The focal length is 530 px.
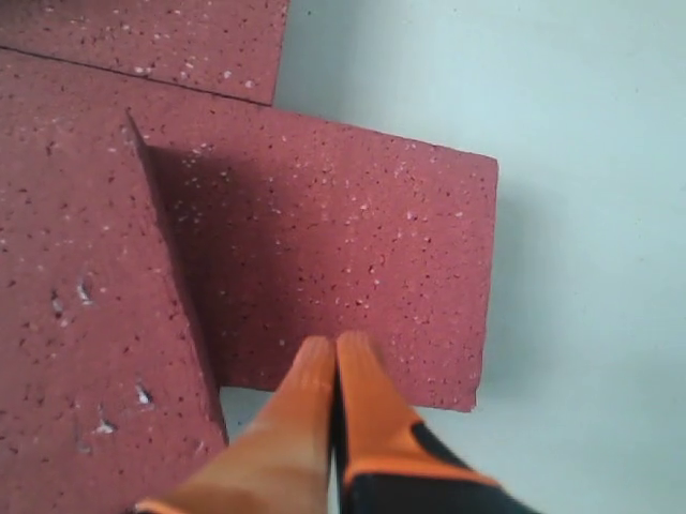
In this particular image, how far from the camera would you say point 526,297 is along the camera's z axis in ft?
0.993

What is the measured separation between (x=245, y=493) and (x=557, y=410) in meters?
0.280

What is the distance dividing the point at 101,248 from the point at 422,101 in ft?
0.660

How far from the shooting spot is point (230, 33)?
9.05 inches

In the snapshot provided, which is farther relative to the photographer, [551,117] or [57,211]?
[551,117]

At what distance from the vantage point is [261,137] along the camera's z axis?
0.226 meters

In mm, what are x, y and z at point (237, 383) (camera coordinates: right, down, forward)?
(-42, 60, 212)

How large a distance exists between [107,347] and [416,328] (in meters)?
0.126

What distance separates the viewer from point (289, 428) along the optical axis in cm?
7.9

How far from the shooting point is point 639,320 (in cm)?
31.7

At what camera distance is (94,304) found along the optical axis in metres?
0.158

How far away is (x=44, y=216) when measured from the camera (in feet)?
0.519

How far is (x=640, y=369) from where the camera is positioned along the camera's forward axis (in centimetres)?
31.3

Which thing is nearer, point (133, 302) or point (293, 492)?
point (293, 492)

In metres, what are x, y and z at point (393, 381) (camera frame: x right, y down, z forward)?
(0.022, 0.063, 0.227)

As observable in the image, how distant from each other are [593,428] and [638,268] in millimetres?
99

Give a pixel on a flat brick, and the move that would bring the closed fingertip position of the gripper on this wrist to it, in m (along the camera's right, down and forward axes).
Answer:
[354, 246], offset (0.006, -0.027, 0.110)

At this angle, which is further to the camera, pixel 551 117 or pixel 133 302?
pixel 551 117
